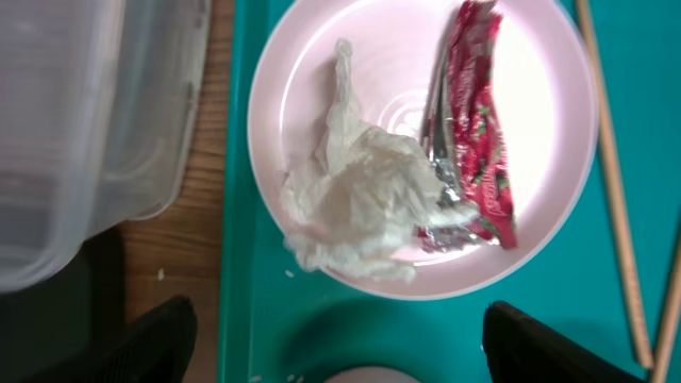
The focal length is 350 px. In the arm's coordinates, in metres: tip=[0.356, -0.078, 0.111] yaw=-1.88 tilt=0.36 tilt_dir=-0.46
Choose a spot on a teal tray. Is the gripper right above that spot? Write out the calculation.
Teal tray: pixel (305, 329)
Spot straight below the gripper: (328, 230)
Error right in the picture ~ -0.013 m
Error up in the picture ~ -0.063 m
Picture right, in the arm's axes = (cos(yaw), sin(yaw)) = (cos(-1.88), sin(-1.88)) = (-0.304, -0.953)
Picture up, in the arm's axes = (-sin(yaw), cos(yaw)) = (0.953, -0.304)
Move = error right * picture right + error up * picture up = -0.013 * (-0.304, -0.953) + (-0.063) * (0.953, -0.304) = (-0.056, 0.032) m
New position = tip + move = (0.356, -0.078) + (-0.056, 0.032) = (0.300, -0.046) m
Distance to move = sqrt((-0.056)**2 + 0.032**2) = 0.064 m
Lined up (within 0.02 m)? 0.064 >= 0.02, so no
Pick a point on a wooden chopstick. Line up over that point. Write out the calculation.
Wooden chopstick: pixel (609, 148)
Spot straight below the gripper: (328, 230)
Error right in the picture ~ 0.166 m
Error up in the picture ~ 0.051 m
Picture right, in the arm's axes = (cos(yaw), sin(yaw)) = (cos(-1.88), sin(-1.88)) = (-0.304, -0.953)
Picture up, in the arm's axes = (-sin(yaw), cos(yaw)) = (0.953, -0.304)
Move = error right * picture right + error up * picture up = 0.166 * (-0.304, -0.953) + 0.051 * (0.953, -0.304) = (-0.002, -0.174) m
New position = tip + move = (0.356, -0.078) + (-0.002, -0.174) = (0.354, -0.252) m
Distance to move = sqrt((-0.002)**2 + (-0.174)**2) = 0.174 m
Already lined up (within 0.02 m)? 0.174 >= 0.02, so no
